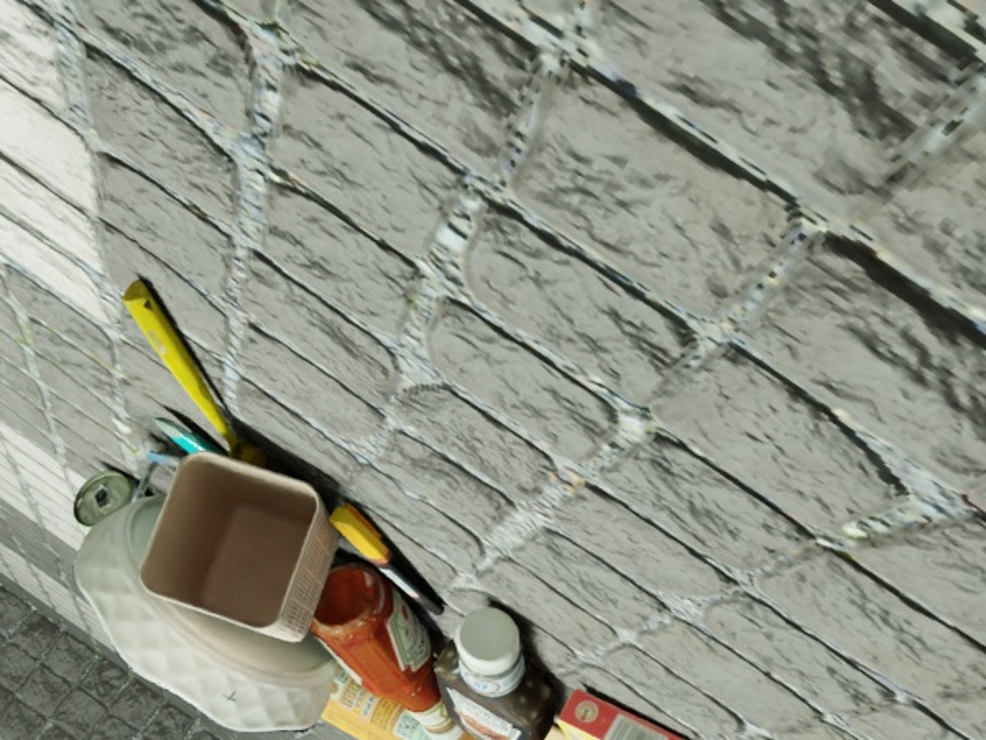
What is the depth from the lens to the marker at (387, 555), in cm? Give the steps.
Edge pixels: (335, 506), (435, 617)
Physical span across the view ≈ 9.1 cm
Span in the image = √((435 - 335)² + (617 - 506)²) = 149 px
Focal length ≈ 1510 px
Depth = focal length · physical span / span in the image = 1510 · 9.1 / 149 = 92.2 cm
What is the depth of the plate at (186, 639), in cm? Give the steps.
Edge pixels: (92, 528), (308, 729)
Physical span across the view ≈ 20.3 cm
Span in the image = √((308 - 92)² + (729 - 528)²) = 295 px
Depth = focal length · physical span / span in the image = 1510 · 20.3 / 295 = 103.9 cm
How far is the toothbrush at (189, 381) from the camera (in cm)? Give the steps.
Edge pixels: (131, 283), (252, 464)
Physical span across the view ≈ 12.1 cm
Span in the image = √((252 - 131)² + (464 - 283)²) = 218 px
Depth = focal length · physical span / span in the image = 1510 · 12.1 / 218 = 83.8 cm
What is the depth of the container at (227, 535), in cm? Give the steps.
Edge pixels: (157, 516), (329, 573)
Physical span across the view ≈ 11.0 cm
Span in the image = √((329 - 157)² + (573 - 516)²) = 181 px
Depth = focal length · physical span / span in the image = 1510 · 11.0 / 181 = 91.8 cm
